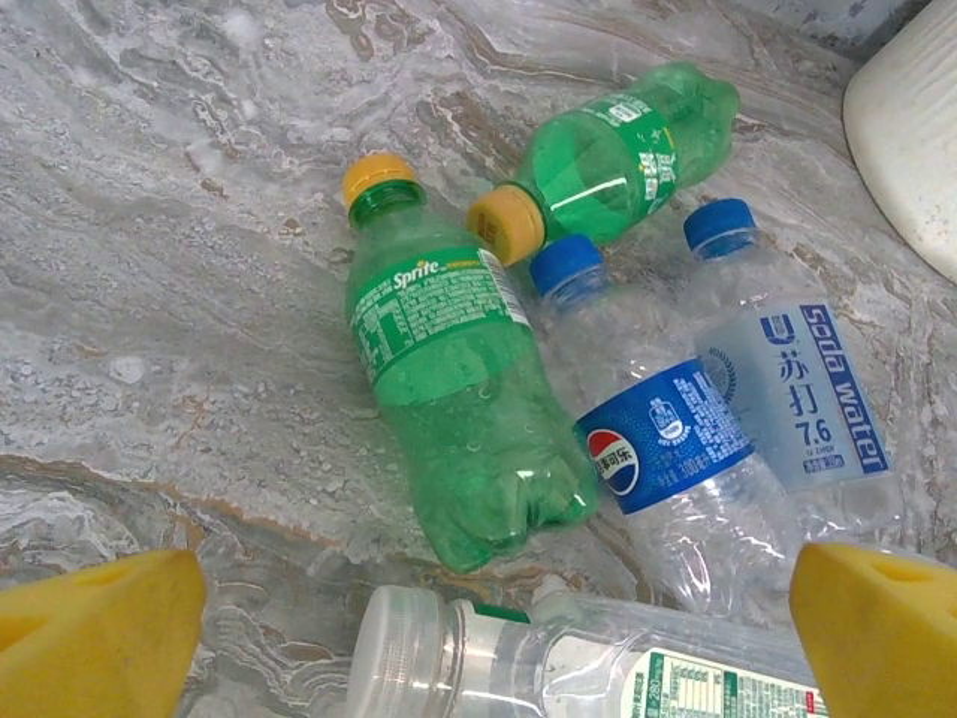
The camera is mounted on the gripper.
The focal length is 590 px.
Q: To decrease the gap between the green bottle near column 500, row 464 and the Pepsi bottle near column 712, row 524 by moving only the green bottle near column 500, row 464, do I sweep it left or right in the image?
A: right
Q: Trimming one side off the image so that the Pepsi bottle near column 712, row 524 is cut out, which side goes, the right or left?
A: right
